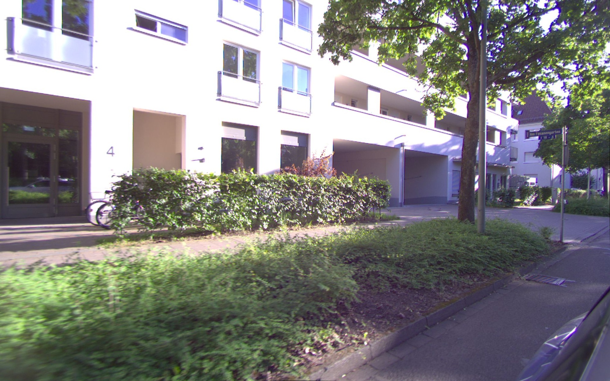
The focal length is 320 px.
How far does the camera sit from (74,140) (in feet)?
41.4

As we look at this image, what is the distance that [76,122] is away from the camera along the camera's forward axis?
1118 cm

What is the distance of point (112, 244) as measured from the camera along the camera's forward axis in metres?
6.39

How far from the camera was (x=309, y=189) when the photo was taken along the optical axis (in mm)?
9617

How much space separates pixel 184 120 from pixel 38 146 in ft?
15.6

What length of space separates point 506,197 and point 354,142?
38.4 feet

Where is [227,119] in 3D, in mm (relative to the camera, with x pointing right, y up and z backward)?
(-2864, 2526, -12258)

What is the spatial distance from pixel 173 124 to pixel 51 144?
414 cm

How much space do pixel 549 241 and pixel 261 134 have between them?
10.2m

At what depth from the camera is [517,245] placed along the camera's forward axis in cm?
620

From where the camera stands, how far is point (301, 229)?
927cm

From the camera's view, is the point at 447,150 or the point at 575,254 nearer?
the point at 575,254

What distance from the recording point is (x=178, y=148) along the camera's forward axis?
42.6ft

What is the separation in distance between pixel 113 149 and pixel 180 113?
2541 mm

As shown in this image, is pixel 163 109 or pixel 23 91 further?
pixel 163 109

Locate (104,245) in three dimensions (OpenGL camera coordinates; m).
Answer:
(-3.94, -1.13, -6.33)

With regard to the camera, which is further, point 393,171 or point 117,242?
point 393,171

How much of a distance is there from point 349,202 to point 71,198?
11.9 m

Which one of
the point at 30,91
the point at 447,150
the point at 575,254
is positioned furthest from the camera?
the point at 447,150

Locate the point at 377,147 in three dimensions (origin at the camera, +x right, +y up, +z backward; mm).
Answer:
(5021, 2463, -20533)

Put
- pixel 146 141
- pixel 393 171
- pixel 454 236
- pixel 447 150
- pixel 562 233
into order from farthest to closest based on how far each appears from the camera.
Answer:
pixel 447 150, pixel 393 171, pixel 146 141, pixel 562 233, pixel 454 236

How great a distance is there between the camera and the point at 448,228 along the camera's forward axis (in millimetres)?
6859

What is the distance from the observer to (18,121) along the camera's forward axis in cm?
1020
